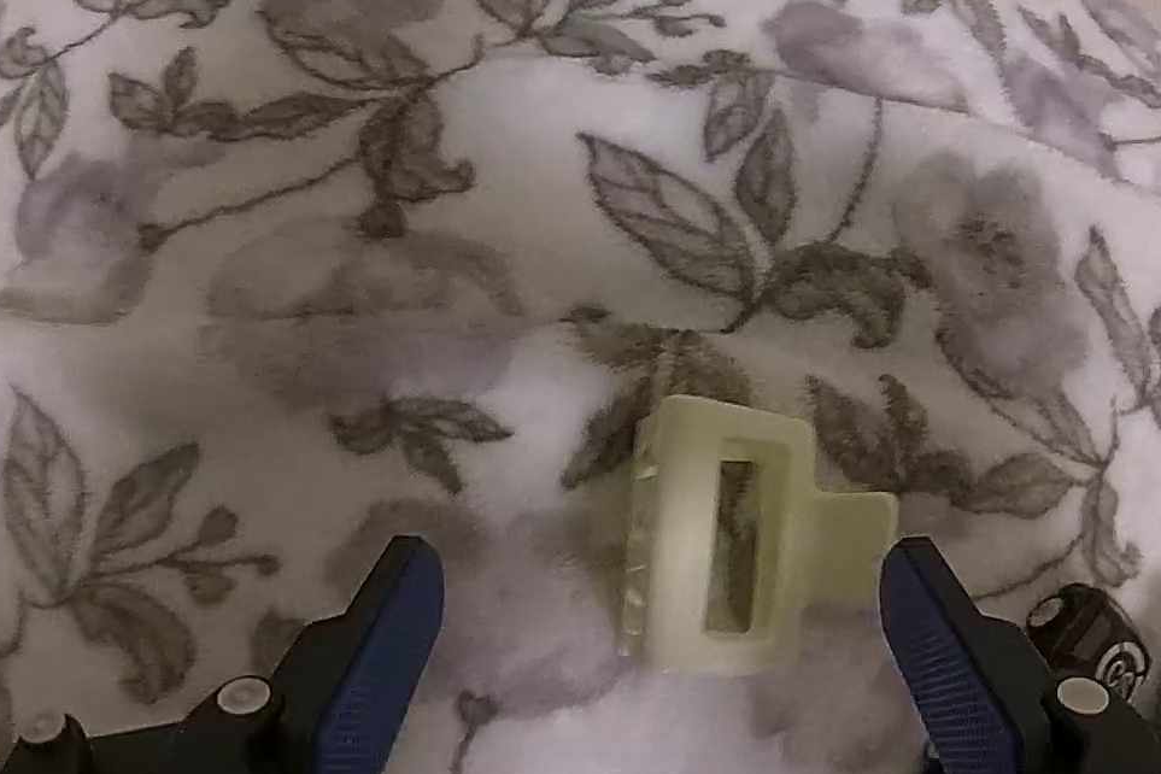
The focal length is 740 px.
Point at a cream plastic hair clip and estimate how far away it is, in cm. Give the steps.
Location: (736, 541)
Opposite edges: (748, 673), (772, 414)
Size in the image = sqrt((772 - 748)^2 + (673 - 414)^2) = 260 px
True size ≈ 4.9 cm
Depth = focal length * true size / size in the image = 740 * 4.9 / 260 = 13.9 cm
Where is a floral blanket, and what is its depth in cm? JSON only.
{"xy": [240, 145], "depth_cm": 15.8}
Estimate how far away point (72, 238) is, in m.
0.14
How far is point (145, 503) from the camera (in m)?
0.13
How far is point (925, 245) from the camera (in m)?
0.18
